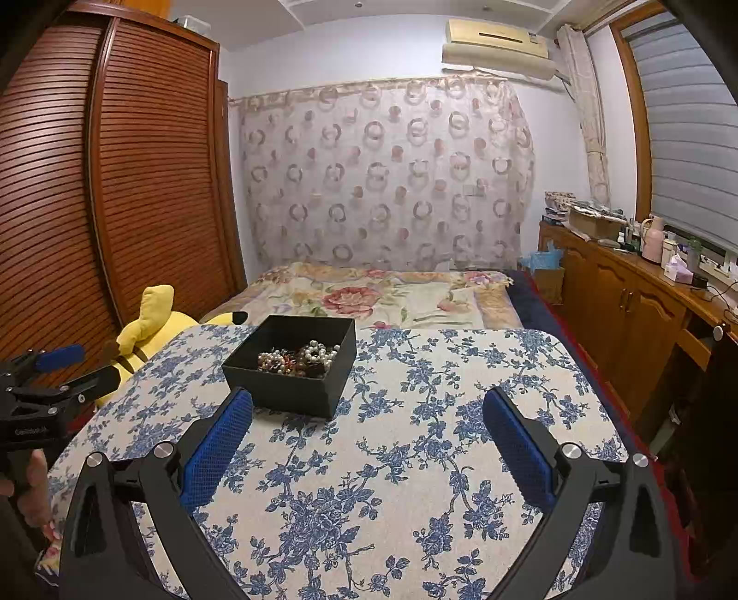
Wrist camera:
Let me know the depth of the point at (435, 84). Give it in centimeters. 155 cm
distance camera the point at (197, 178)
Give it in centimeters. 103 cm
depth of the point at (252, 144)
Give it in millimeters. 1901 mm
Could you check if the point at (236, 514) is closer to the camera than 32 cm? Yep
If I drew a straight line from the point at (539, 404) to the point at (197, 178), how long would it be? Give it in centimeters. 143 cm
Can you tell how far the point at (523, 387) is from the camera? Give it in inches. 12 in
